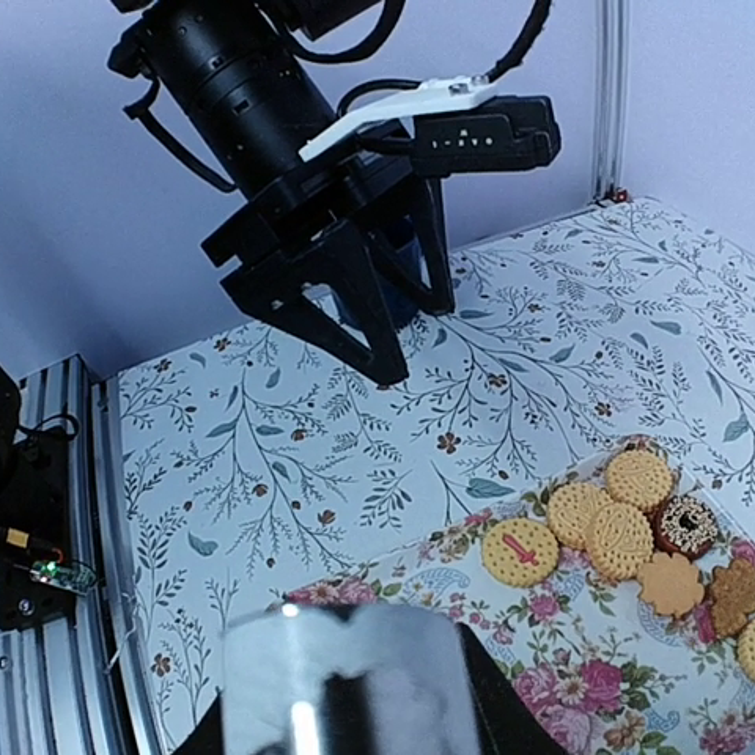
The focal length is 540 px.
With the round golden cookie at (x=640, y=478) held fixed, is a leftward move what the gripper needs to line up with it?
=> no
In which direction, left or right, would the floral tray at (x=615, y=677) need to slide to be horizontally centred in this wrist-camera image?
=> left
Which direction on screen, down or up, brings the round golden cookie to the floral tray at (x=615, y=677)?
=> down
